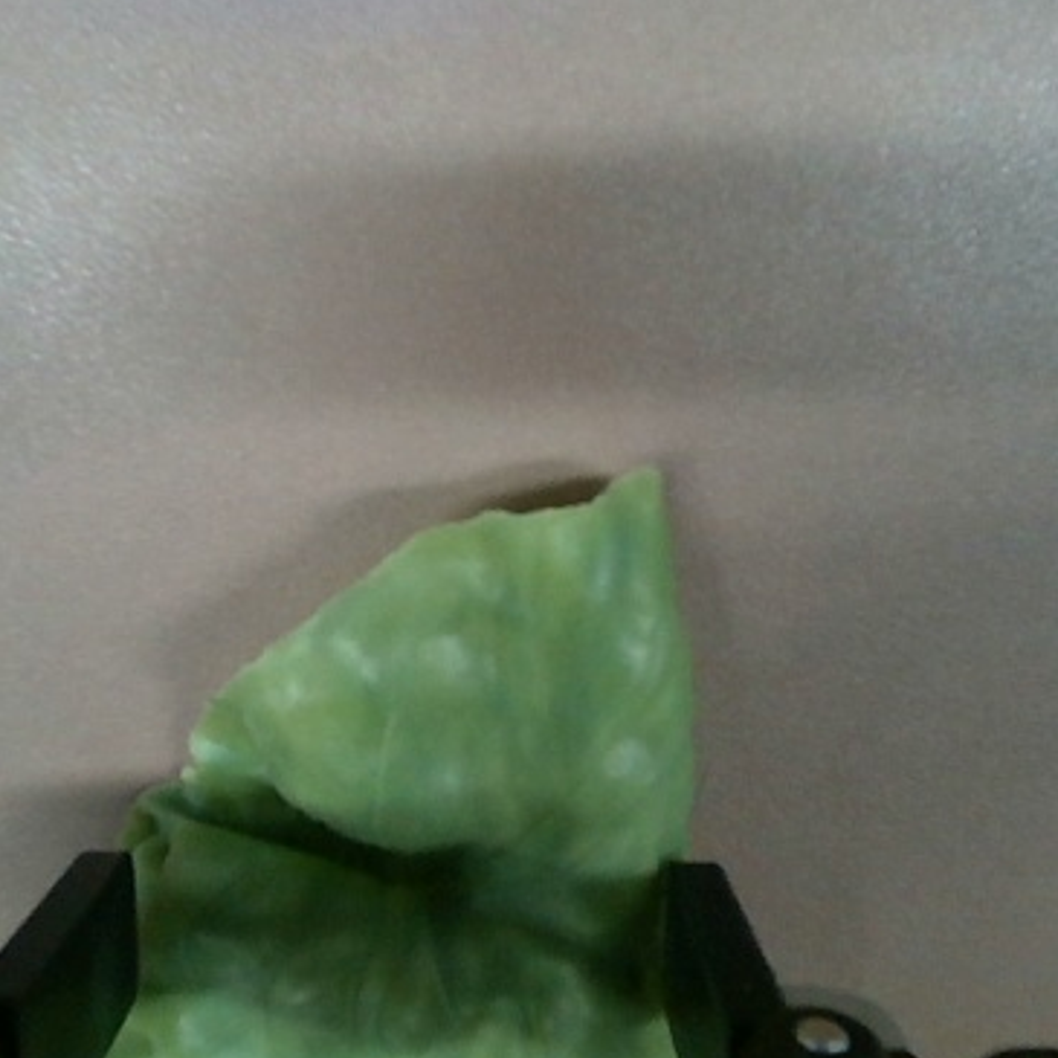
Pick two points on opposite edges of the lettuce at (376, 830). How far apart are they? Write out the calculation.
Physical size ≈ 7.7 cm
Edges: (128, 830), (685, 830)
Size in pixels = 685 − 128 = 557 px
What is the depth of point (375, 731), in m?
0.137
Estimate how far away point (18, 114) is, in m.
0.140
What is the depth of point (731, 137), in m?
0.144
